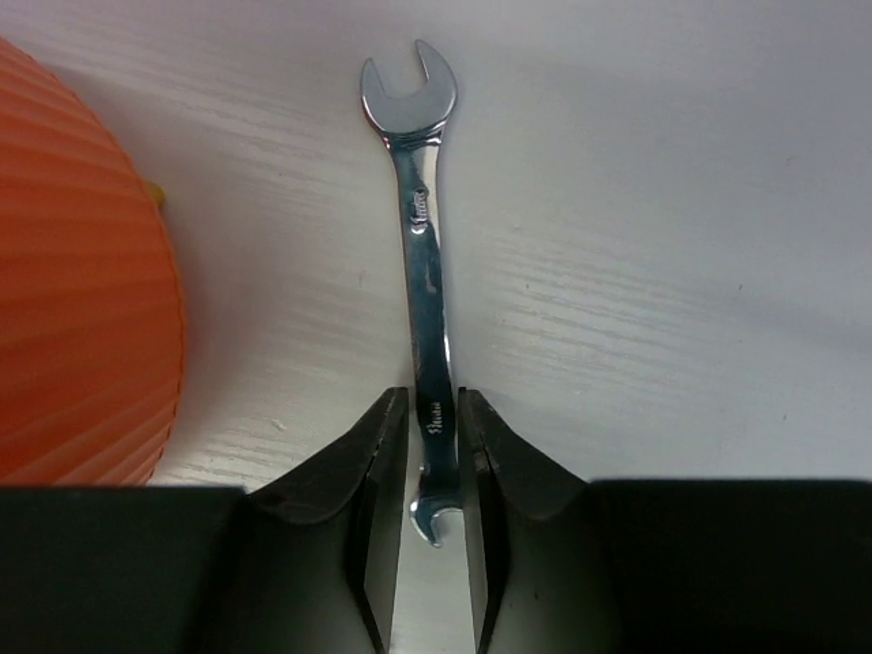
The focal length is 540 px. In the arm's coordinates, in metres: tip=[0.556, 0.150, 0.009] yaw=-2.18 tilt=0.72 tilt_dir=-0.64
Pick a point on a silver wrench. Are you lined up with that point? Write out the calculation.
Silver wrench: pixel (425, 314)
Going straight down, the gripper lands at: (431, 399)
Offset right in the image: about -0.001 m
Offset up in the image: about 0.025 m
Image right, in the arm's axes = (cos(yaw), sin(yaw)) = (cos(-2.18), sin(-2.18)) = (-0.572, -0.820)
Image up, in the arm's axes = (-sin(yaw), cos(yaw)) = (0.820, -0.572)
Move = offset right * image right + offset up * image up = -0.001 * (-0.572, -0.820) + 0.025 * (0.820, -0.572) = (0.021, -0.013) m
Goal = tip + move = (0.556, 0.150) + (0.021, -0.013) = (0.577, 0.137) m
Distance to move = sqrt(0.021^2 + (-0.013)^2) = 0.025 m
Lined up (within 0.02 m)? 0.025 >= 0.02, so no
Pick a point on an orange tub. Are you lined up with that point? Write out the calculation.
Orange tub: pixel (82, 273)
Going straight down, the gripper lands at: (431, 399)
Offset right in the image: about -0.064 m
Offset up in the image: about 0.038 m
Image right, in the arm's axes = (cos(yaw), sin(yaw)) = (cos(-2.18), sin(-2.18)) = (-0.572, -0.820)
Image up, in the arm's axes = (-sin(yaw), cos(yaw)) = (0.820, -0.572)
Move = offset right * image right + offset up * image up = -0.064 * (-0.572, -0.820) + 0.038 * (0.820, -0.572) = (0.068, 0.031) m
Goal = tip + move = (0.556, 0.150) + (0.068, 0.031) = (0.624, 0.181) m
Distance to move = sqrt(0.068^2 + 0.031^2) = 0.075 m
Lined up (within 0.02 m)? 0.075 >= 0.02, so no
